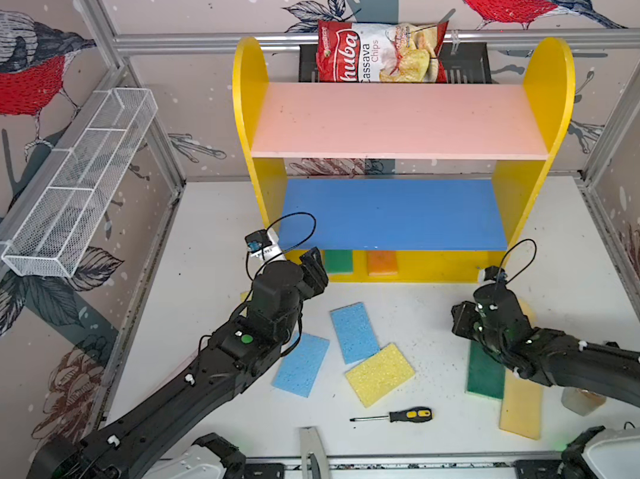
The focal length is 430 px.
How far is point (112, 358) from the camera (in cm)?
95.5
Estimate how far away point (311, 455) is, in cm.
76.2
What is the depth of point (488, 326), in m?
0.724
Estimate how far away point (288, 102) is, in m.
0.794
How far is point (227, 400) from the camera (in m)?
0.553
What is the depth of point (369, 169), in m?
1.264
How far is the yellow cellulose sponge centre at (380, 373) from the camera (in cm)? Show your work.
True size ≈ 12.0 cm
Endpoints: (355, 390), (404, 356)
Size in the image = √((404 − 355)² + (390 − 356)²) = 60 px
Distance = focal length × true size ÷ size in the image = 430 × 12.0 ÷ 60 = 86.0 cm
